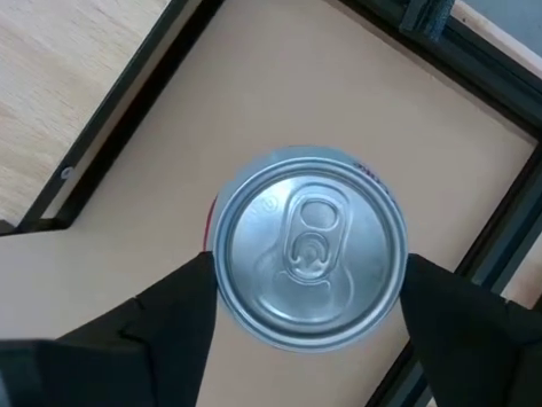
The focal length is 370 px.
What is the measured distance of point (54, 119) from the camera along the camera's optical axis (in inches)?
6.94

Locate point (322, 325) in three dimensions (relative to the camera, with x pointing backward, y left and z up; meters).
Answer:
(-0.103, -0.014, -0.034)

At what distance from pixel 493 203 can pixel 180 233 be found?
19.5 centimetres

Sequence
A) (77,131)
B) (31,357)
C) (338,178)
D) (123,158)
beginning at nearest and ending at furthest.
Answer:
(31,357) → (338,178) → (77,131) → (123,158)

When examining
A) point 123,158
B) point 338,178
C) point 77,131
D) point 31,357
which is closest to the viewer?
point 31,357

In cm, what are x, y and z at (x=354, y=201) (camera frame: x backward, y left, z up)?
(-10.2, -2.3, 0.1)

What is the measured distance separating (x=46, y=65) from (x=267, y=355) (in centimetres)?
19.6

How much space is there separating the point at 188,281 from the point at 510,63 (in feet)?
0.759

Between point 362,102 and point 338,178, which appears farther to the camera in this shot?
point 362,102

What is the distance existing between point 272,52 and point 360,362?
0.198 m

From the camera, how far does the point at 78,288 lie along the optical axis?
220 millimetres

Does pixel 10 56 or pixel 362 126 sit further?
pixel 362 126

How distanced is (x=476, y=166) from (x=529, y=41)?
3.23 inches

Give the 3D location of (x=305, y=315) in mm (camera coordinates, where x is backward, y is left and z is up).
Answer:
(-103, -10, -31)

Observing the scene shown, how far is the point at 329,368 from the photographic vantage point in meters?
0.226

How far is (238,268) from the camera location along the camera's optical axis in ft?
0.341

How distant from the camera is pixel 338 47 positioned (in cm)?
22.5

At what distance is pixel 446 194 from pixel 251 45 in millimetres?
150

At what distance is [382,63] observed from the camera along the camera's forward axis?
0.742ft

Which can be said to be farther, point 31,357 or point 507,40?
point 507,40

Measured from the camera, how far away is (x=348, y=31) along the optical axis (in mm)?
225

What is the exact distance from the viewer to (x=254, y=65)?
0.224m

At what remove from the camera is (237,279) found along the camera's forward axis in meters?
0.104
